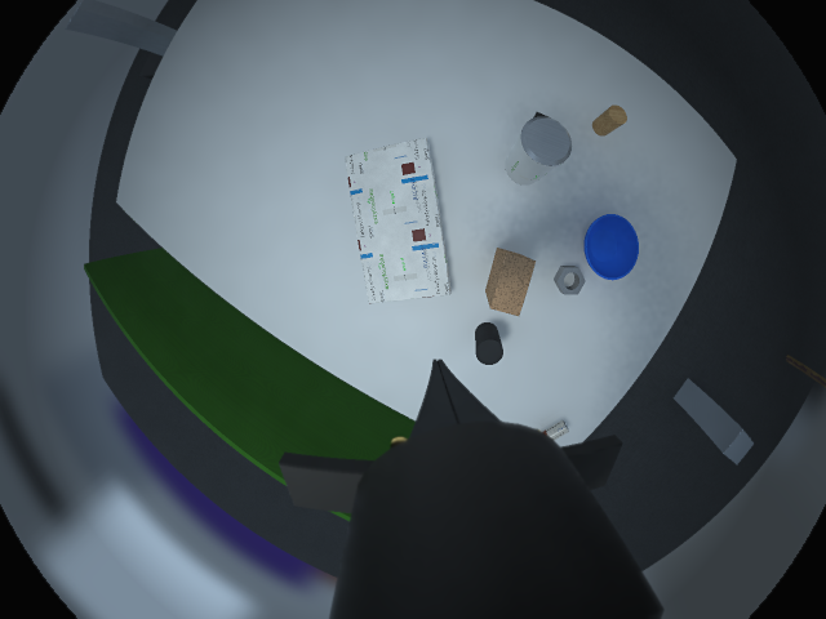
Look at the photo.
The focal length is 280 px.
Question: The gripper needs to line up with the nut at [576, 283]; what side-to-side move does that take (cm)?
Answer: 22.0 cm right.

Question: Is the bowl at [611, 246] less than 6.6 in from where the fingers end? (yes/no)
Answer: No.

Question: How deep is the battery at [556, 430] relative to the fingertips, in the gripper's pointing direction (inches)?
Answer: 8.3 in.

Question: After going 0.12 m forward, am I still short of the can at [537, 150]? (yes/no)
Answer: No.

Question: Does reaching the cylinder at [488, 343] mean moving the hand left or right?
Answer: Right.

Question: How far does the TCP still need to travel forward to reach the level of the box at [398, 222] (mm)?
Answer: 231 mm.

